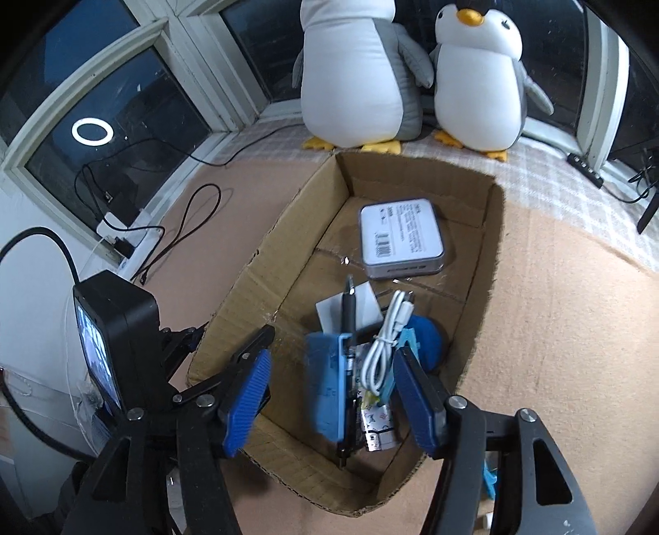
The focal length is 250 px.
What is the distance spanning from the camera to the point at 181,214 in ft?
1.312

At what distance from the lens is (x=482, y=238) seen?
20.5cm

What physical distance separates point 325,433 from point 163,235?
0.430 metres

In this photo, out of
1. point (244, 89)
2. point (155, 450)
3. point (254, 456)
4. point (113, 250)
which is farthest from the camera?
point (244, 89)

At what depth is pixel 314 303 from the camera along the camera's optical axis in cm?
23.4

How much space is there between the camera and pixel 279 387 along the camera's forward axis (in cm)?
20.7

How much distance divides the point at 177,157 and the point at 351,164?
46.0cm

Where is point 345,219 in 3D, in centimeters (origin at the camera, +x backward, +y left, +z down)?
(-26.4, -1.5, -7.0)

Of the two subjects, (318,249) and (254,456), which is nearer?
(254,456)

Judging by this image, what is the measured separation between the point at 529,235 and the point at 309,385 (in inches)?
10.00

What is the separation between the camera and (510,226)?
8.30 inches

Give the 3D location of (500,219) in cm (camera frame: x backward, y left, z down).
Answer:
(-15.1, -12.3, -4.9)

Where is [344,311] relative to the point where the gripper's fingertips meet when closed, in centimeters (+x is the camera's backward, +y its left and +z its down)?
(-5.6, -0.9, -1.8)

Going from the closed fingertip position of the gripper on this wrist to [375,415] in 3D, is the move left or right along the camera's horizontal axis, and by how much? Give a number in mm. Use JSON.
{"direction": "right", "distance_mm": 30}

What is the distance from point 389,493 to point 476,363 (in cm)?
12.1

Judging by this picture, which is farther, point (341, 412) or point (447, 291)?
point (447, 291)

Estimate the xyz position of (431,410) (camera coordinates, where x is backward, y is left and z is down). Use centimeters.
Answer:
(-7.1, -3.2, 4.0)

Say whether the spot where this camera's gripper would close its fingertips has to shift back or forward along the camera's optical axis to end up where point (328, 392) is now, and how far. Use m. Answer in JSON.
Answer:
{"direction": "forward", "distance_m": 0.037}

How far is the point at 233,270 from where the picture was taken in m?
0.291

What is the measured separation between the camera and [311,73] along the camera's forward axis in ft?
0.829

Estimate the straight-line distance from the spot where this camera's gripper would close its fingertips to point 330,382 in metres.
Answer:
0.047

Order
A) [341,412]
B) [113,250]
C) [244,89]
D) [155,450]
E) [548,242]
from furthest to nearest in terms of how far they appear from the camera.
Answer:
[244,89]
[113,250]
[548,242]
[341,412]
[155,450]

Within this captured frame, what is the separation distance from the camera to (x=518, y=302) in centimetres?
17.9

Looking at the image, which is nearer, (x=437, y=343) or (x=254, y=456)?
(x=254, y=456)

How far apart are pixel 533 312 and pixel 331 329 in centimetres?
17.9

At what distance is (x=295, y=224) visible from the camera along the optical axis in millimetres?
228

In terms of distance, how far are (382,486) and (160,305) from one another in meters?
0.353
